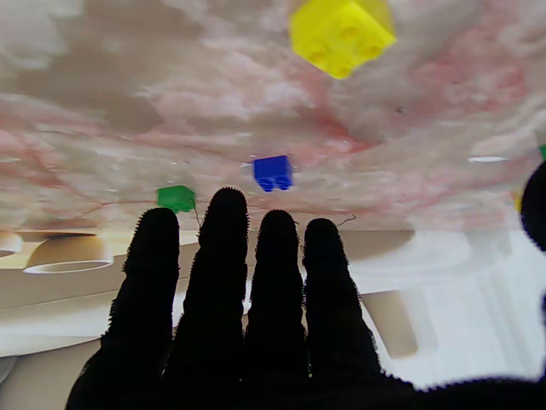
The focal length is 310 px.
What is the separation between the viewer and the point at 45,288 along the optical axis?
19.49 inches

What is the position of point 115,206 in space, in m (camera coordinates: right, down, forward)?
(-0.206, 0.002, 0.408)

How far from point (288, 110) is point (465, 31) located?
10.7cm

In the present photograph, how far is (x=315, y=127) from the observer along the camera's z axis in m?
0.235

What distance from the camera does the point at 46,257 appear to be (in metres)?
0.514

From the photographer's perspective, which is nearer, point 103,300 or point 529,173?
point 529,173

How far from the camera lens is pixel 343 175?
332 mm

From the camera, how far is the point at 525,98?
0.209 metres

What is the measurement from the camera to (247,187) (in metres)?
0.355

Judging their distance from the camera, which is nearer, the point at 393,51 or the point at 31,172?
the point at 393,51

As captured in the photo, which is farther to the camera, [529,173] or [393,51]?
[529,173]

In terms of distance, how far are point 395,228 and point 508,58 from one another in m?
0.479

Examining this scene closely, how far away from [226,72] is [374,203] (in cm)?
32.4

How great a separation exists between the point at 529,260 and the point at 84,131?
92.2 cm

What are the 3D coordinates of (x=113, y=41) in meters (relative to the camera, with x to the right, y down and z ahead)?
(-0.078, -0.080, 0.152)

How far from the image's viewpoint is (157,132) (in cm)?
23.5

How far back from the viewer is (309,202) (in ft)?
1.379

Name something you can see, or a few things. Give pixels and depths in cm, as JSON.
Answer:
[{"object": "blue brick", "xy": [272, 172], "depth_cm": 28.1}]
